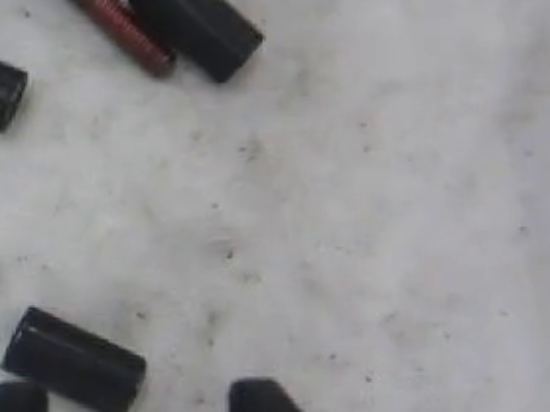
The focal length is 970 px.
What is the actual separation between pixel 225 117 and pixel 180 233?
0.110 ft

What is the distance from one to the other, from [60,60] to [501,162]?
0.123 meters

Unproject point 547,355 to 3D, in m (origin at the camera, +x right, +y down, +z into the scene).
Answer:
(0.073, 0.040, 0.278)

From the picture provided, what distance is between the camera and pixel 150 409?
254mm

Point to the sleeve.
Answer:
[75,365]

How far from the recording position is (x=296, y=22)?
0.263 m

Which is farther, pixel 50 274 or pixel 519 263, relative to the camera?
pixel 519 263

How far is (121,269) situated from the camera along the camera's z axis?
0.252 m

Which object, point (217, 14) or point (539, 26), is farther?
point (539, 26)

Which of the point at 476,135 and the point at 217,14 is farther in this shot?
the point at 476,135

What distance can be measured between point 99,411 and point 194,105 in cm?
8.3

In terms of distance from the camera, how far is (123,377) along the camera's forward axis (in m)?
0.239

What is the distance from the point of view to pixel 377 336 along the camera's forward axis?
0.268 m

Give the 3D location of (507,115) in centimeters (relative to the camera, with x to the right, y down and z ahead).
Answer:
(6.3, -2.5, 27.6)

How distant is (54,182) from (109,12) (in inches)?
1.82

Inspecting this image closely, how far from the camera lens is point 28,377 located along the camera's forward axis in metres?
0.234

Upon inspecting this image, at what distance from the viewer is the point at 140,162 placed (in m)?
0.253

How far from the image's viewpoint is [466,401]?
0.897 feet
